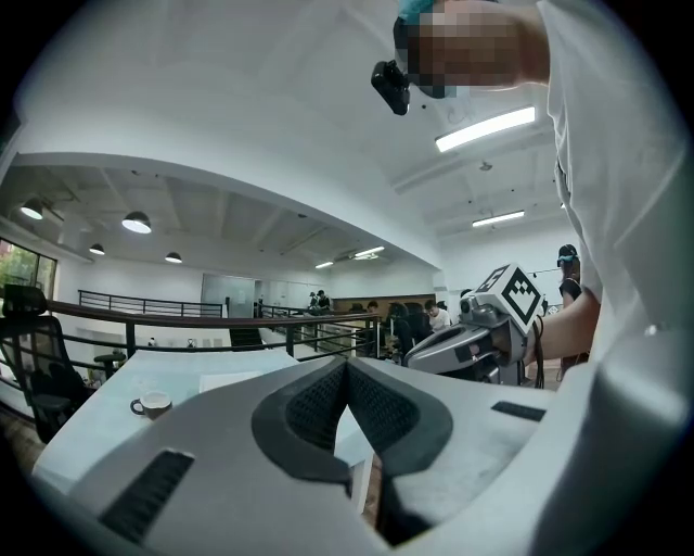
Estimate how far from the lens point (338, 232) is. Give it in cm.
Roughly 521.7 cm from the viewpoint.
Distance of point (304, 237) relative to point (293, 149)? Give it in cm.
Roughly 412.2 cm in a straight line.
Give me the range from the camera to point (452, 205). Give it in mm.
Approximately 3564 mm.
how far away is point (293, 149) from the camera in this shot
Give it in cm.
Its depth is about 161.2 cm.
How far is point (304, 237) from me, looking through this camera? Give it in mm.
5639 mm.
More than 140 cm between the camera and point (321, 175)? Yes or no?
yes
